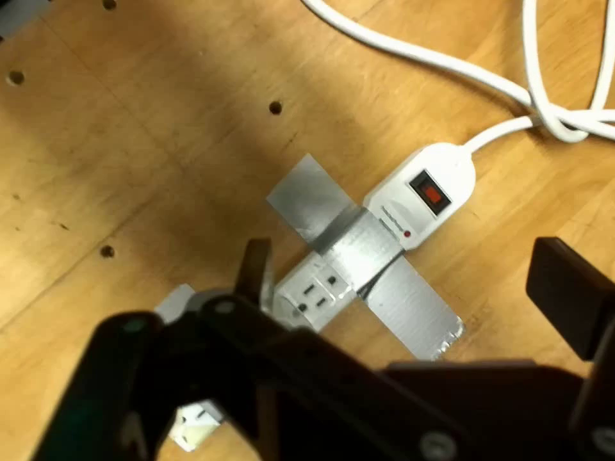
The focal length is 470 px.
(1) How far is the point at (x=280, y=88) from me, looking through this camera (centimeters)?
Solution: 35.0 cm
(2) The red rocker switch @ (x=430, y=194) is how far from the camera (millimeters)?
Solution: 321 mm
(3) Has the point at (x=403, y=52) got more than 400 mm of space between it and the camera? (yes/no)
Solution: no
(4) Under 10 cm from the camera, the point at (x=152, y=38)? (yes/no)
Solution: no
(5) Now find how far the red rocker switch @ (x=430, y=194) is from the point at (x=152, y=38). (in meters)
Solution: 0.229 m
